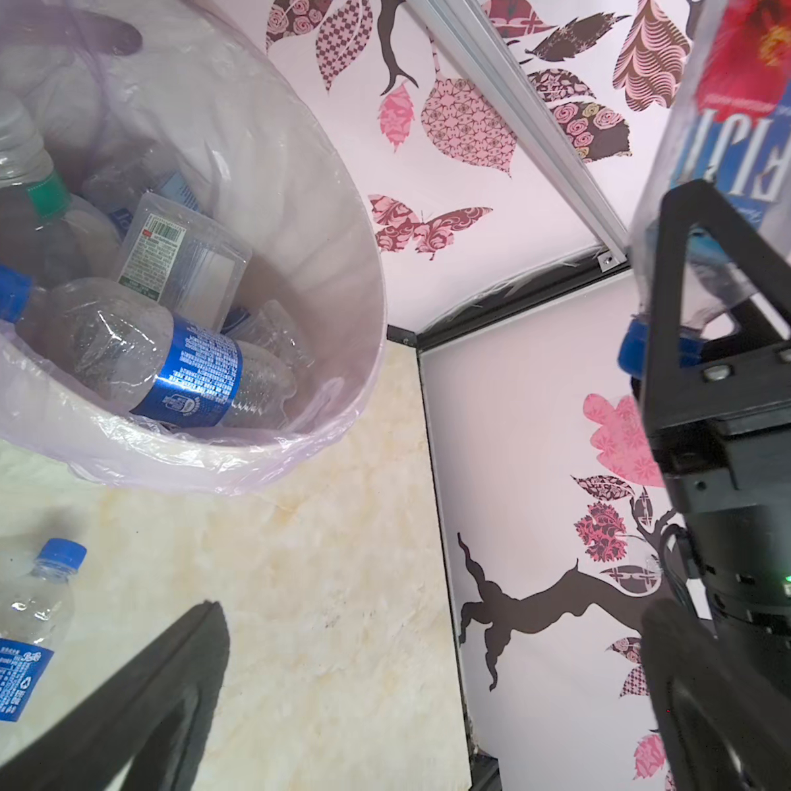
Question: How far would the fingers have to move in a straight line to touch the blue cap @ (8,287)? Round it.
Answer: About 23 cm.

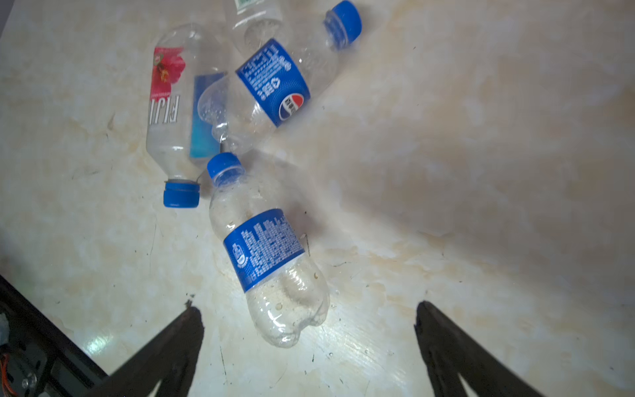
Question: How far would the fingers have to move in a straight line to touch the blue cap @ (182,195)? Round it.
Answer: About 17 cm.

